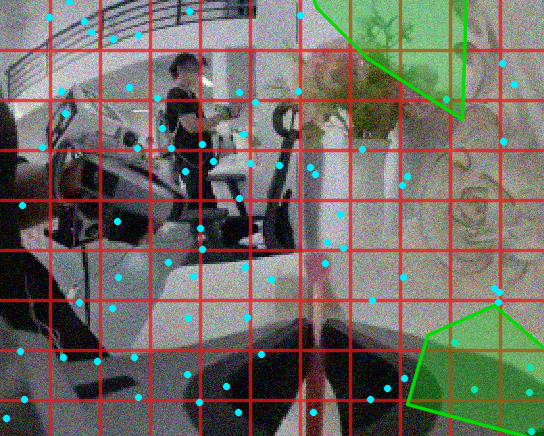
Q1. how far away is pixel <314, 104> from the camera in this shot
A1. 0.212 meters

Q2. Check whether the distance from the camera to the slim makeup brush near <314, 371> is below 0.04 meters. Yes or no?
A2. no

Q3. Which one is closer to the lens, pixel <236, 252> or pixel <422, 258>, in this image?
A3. pixel <422, 258>

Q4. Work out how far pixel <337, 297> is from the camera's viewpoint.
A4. 0.183 meters

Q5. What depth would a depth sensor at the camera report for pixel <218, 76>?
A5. 2.827 meters

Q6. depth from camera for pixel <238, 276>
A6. 0.368 meters

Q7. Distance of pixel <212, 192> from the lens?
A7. 1.443 meters

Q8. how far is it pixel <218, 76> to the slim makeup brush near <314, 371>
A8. 3.702 meters

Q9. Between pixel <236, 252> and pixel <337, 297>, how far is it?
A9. 0.895 meters

